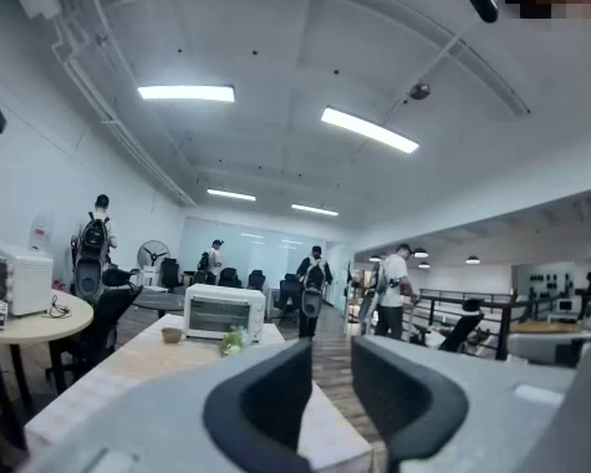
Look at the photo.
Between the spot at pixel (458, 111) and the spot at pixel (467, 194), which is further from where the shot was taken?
spot at pixel (467, 194)
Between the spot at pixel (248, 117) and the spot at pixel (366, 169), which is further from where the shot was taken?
spot at pixel (366, 169)
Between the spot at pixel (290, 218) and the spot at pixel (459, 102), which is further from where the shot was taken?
spot at pixel (290, 218)
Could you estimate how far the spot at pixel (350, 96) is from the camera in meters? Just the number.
2.27
